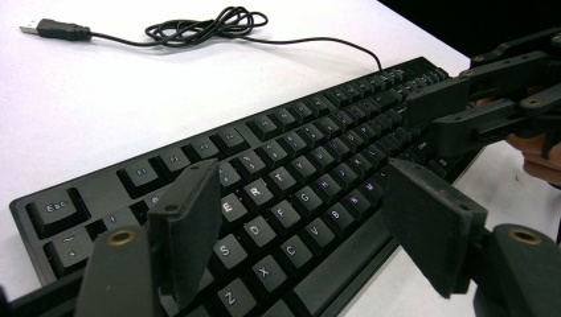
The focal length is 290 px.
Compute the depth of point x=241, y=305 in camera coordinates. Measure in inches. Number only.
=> 5
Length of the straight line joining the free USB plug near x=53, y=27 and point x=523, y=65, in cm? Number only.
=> 34
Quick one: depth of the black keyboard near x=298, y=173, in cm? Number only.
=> 18
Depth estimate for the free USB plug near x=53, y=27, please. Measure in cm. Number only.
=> 22
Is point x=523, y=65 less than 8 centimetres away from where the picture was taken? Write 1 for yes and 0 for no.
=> 0
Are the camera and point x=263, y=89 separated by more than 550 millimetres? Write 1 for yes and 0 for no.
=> 0
